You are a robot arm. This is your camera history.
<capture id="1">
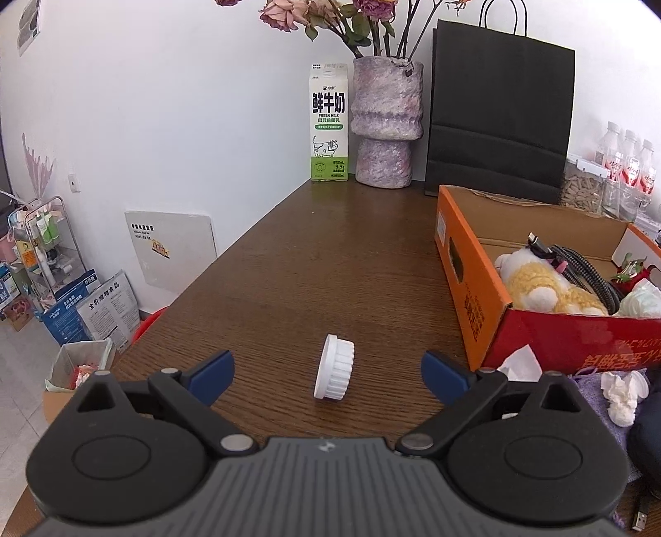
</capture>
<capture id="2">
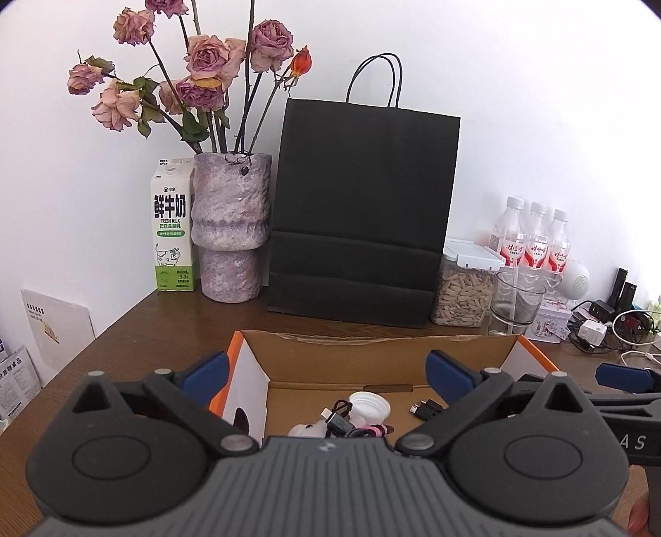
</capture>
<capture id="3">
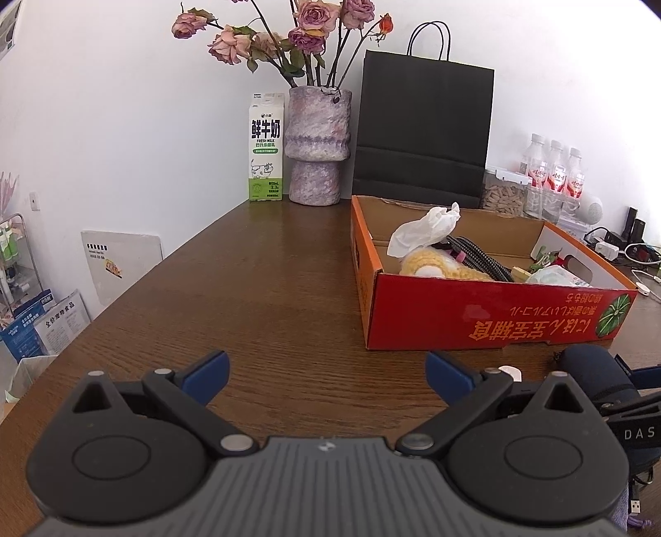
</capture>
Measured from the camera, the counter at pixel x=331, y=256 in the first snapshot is 0.339 m away.
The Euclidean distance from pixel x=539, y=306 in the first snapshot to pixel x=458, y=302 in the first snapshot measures 0.074 m.
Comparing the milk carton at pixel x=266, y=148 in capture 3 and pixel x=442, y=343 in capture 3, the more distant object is the milk carton at pixel x=266, y=148 in capture 3.
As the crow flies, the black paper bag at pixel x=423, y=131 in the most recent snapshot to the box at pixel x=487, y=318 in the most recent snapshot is 0.421 m.
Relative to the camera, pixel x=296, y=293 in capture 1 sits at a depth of 0.284 m.
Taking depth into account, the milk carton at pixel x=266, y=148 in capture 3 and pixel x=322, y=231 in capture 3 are 0.245 m apart.
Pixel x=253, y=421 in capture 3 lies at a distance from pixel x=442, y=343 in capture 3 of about 0.159 m.
